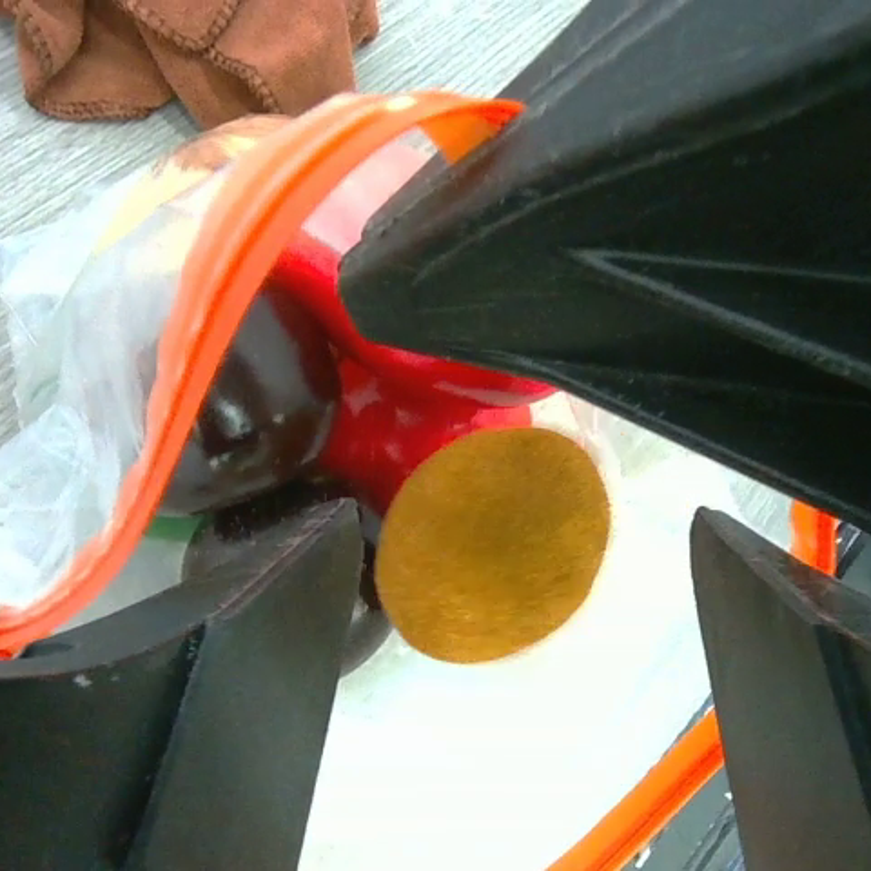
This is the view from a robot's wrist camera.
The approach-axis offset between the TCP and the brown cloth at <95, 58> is 7.8 in.
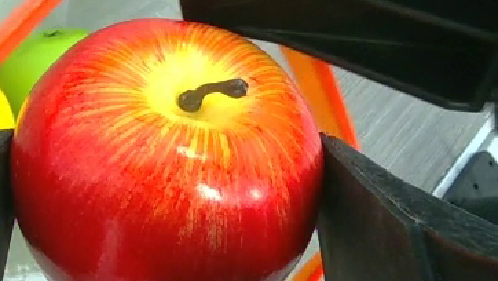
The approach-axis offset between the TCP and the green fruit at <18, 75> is 4.8 in.
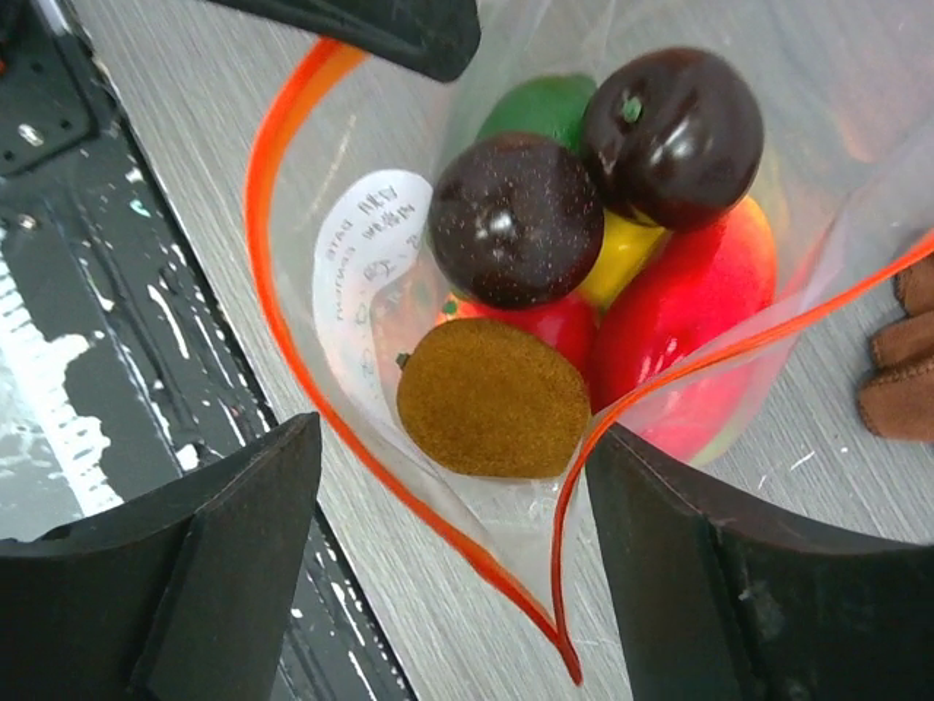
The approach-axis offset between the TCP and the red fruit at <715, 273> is 3.1 in.
